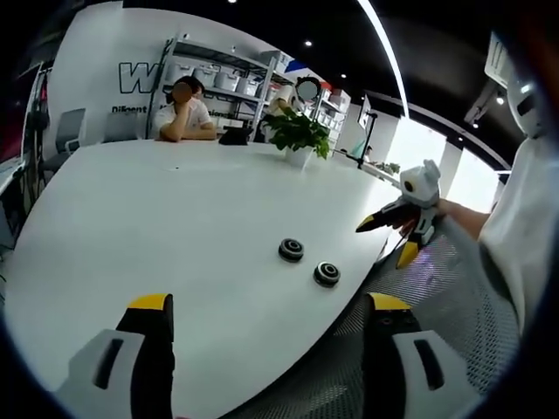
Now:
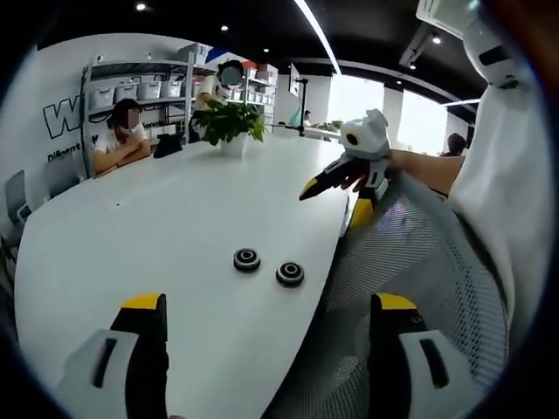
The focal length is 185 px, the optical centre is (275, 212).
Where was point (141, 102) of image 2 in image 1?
[215, 90]
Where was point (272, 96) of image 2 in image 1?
[340, 123]
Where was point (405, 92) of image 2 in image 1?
[464, 150]
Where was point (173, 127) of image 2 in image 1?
[240, 123]
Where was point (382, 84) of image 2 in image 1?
[444, 137]
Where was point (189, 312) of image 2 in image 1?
[224, 275]
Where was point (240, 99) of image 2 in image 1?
[310, 117]
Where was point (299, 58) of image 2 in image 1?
[372, 92]
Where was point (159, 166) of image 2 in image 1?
[223, 152]
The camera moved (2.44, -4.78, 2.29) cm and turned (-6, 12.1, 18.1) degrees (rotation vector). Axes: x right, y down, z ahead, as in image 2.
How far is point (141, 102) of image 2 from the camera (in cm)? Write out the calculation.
Same point in image 1: (215, 90)
Lens distortion: too large to triangulate
Estimated depth ≈ 144.2 cm
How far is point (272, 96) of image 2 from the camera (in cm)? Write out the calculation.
Same point in image 1: (340, 123)
Lens distortion: too large to triangulate
Estimated depth ≈ 432.6 cm
